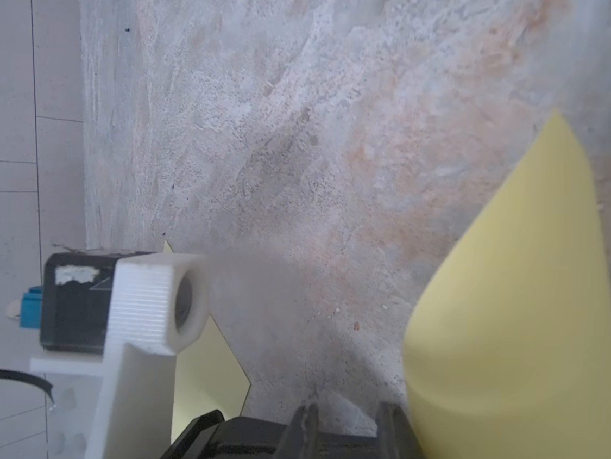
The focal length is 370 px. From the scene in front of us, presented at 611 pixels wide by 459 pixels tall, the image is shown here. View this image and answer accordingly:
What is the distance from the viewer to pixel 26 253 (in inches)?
22.81

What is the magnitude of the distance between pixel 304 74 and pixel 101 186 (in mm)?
393

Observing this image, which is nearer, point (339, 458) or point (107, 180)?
point (339, 458)

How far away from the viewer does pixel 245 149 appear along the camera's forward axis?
0.729 feet

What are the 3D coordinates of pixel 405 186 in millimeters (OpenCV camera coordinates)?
(39, -15, 136)

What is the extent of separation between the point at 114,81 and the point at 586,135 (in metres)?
0.445

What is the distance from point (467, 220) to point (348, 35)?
9.1 cm

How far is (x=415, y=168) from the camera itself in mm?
133

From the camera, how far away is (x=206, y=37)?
0.251m

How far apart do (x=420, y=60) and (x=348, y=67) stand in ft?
0.120

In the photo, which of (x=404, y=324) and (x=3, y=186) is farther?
(x=3, y=186)

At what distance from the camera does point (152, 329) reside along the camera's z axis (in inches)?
5.06

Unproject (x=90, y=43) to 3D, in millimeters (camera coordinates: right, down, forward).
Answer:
(-268, -221, 488)

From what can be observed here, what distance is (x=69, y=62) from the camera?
0.581m

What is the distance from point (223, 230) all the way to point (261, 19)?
4.80 inches

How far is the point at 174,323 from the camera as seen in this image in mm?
132

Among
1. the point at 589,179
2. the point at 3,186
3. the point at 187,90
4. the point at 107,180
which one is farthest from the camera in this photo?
the point at 3,186

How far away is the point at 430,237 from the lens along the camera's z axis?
0.425 feet

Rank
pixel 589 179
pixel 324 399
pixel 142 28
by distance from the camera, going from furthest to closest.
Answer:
pixel 142 28 → pixel 324 399 → pixel 589 179

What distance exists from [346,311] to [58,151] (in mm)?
586

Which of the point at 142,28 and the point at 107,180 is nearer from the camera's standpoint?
the point at 142,28

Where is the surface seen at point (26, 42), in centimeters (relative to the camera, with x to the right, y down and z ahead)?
(-38.6, -24.7, 55.0)

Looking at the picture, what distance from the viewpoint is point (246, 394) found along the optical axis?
0.779 feet
